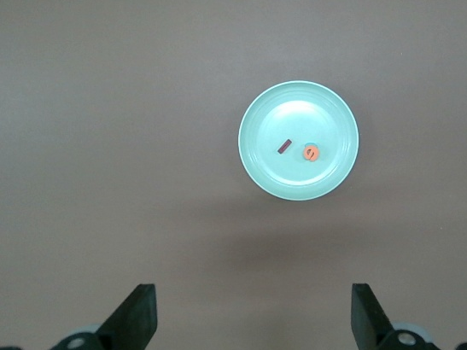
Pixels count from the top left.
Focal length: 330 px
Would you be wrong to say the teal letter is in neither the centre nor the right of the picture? yes
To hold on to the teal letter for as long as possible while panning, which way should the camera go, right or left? right
